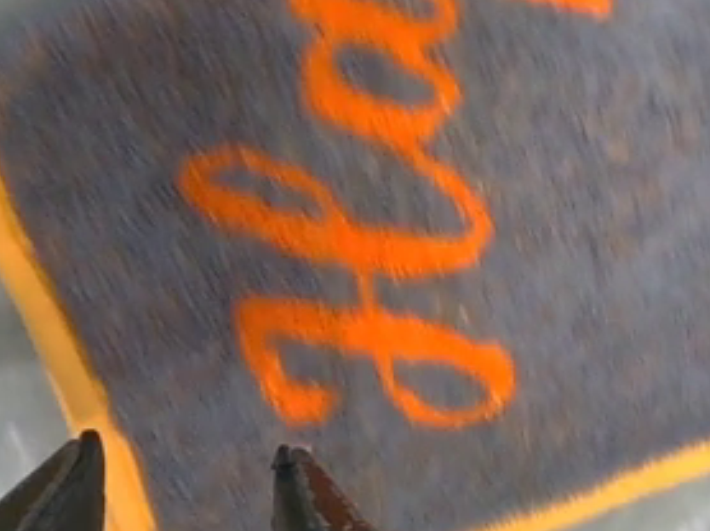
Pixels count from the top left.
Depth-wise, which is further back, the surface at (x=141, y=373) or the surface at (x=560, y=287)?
surface at (x=560, y=287)

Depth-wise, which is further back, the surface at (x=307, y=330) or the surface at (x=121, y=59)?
surface at (x=307, y=330)

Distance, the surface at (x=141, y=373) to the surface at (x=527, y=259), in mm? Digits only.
73

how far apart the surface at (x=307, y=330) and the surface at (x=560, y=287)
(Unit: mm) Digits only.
50

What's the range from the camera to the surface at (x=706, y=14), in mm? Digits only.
182

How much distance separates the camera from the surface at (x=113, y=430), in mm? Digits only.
166

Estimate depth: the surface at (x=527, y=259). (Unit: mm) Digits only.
189

